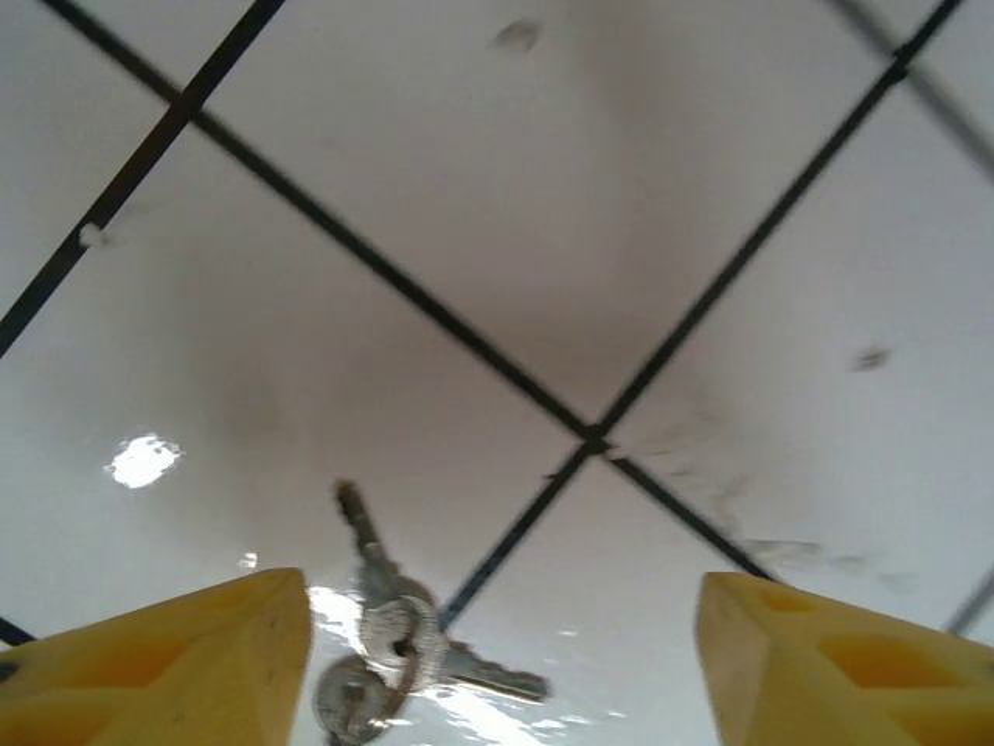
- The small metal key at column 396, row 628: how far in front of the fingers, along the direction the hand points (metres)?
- 0.021 metres more.
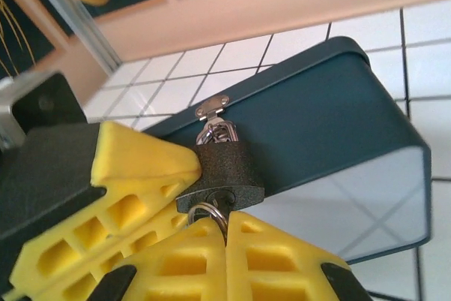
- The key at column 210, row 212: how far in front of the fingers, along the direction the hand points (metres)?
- 0.006 metres more.
